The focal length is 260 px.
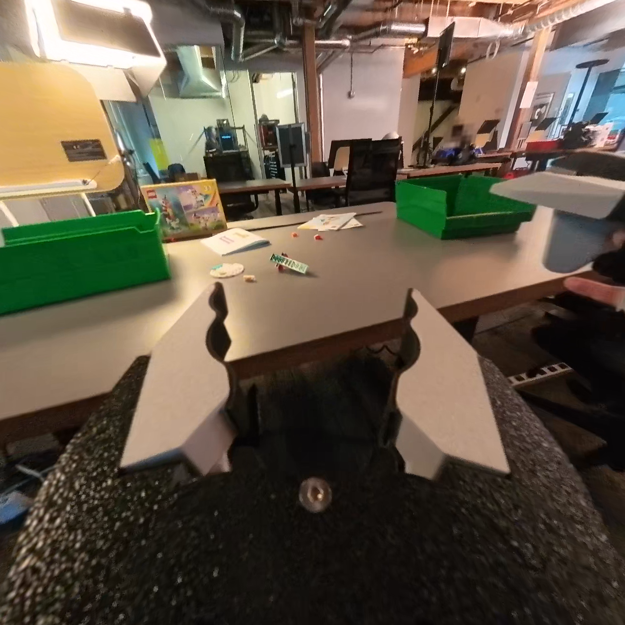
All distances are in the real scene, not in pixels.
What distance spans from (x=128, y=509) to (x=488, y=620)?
0.062 metres

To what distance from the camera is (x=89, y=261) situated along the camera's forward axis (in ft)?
1.412

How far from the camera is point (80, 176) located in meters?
0.570

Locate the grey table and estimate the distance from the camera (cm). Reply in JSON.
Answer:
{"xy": [389, 270], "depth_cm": 46.6}

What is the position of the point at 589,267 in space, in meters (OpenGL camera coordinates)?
(0.434, 0.070, -0.412)

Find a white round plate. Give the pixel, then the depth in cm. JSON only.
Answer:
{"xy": [226, 270], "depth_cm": 50.8}

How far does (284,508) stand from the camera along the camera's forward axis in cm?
4.8

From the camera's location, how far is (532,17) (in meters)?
4.906

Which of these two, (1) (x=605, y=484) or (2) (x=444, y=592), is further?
(1) (x=605, y=484)

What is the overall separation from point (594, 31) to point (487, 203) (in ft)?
24.323

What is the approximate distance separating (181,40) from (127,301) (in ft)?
17.573

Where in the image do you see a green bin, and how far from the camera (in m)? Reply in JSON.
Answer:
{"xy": [81, 257], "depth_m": 0.422}

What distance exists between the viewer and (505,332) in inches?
58.95

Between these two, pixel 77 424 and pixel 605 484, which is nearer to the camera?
pixel 77 424

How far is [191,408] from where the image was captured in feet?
0.228

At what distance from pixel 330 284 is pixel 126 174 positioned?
33.11 inches

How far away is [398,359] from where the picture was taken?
125.9 cm

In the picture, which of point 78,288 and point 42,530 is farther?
point 78,288

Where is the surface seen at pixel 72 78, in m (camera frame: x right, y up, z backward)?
(-0.495, 0.483, -0.542)

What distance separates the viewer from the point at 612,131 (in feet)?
11.861
